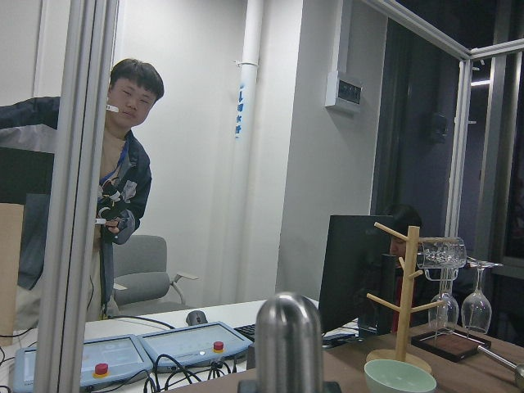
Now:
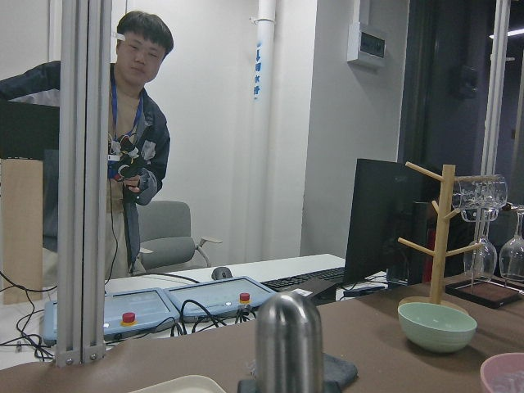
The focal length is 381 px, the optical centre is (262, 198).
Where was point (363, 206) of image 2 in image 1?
[335, 260]
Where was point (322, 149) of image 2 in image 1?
[299, 189]
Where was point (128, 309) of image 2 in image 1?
[101, 359]
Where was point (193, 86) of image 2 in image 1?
[176, 122]
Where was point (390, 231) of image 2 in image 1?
[360, 281]
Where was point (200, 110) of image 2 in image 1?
[181, 146]
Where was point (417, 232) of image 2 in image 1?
[385, 283]
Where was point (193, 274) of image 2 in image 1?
[168, 318]
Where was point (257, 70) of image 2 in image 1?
[239, 110]
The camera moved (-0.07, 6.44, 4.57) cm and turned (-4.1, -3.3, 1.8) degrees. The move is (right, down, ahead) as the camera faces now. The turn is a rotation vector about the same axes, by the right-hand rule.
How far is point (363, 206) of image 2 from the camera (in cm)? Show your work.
Match in image 1: (335, 260)
Lens distortion: small
Corrected for the turn = (335, 260) rotated by (4.1, 3.3, -1.8) degrees = (359, 230)
Shift in y = 230 - 206 = 24 px
Pixels from centre = 230 - 198 = 32 px
Depth = (focal length * move down - pixels from centre * move ahead) / shift = (381 * 6.44 - 32 * 4.57) / 24 = (2453.64 - 146.24) / 24 = 2307.4 / 24 = 96.1 cm
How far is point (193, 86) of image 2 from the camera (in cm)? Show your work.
Match in image 1: (176, 122)
Lens distortion: small
Corrected for the turn = (176, 122) rotated by (4.1, 3.3, -1.8) degrees = (195, 97)
Shift in y = 97 - 86 = 11 px
Pixels from centre = 97 - 198 = -101 px
Depth = (focal length * move down - pixels from centre * move ahead) / shift = (381 * 6.44 - (-101) * 4.57) / 11 = (2453.64 - (-461.57)) / 11 = 2915.21 / 11 = 265.0 cm
